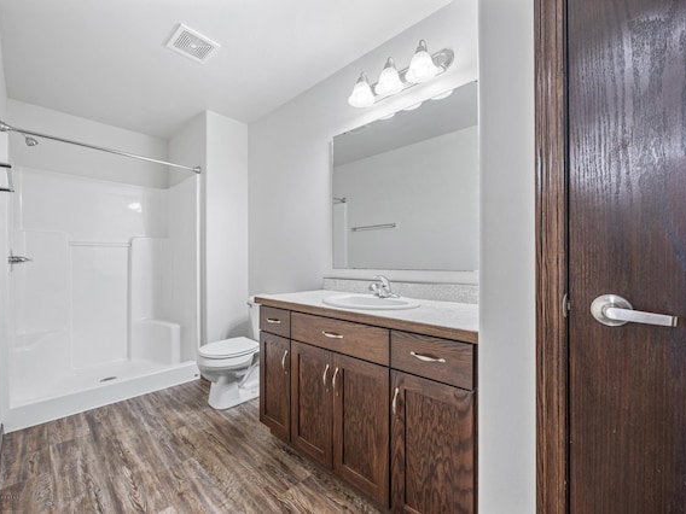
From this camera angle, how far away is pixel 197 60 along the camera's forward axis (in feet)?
6.87

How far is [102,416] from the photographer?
210cm

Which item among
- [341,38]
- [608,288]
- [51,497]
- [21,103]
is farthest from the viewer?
[21,103]

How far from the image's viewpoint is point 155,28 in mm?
1784

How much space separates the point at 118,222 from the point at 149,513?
2709 millimetres

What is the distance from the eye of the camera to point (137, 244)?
3.16m

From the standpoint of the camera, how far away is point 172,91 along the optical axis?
8.09 feet

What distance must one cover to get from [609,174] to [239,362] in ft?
7.31

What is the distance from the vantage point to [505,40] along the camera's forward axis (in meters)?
0.88

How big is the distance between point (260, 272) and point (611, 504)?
8.62 feet

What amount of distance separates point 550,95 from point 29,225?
12.1 feet

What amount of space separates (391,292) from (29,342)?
2.96 m

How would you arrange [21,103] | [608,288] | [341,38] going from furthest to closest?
1. [21,103]
2. [341,38]
3. [608,288]

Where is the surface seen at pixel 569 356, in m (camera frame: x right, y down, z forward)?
(0.54, 0.24, 0.77)

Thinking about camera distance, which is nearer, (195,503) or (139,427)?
(195,503)

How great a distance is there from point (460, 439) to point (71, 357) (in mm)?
3296

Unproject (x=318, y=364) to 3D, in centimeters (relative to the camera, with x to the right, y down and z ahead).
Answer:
(-12, 52, 150)

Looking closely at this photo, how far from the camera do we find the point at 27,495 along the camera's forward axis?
1379 mm

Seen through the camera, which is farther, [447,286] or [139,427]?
[139,427]

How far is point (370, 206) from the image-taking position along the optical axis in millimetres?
2045

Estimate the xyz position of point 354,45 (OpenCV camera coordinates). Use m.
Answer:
(0.07, -1.33, 1.97)

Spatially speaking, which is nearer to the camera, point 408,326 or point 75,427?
point 408,326

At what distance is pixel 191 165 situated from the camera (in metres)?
3.03
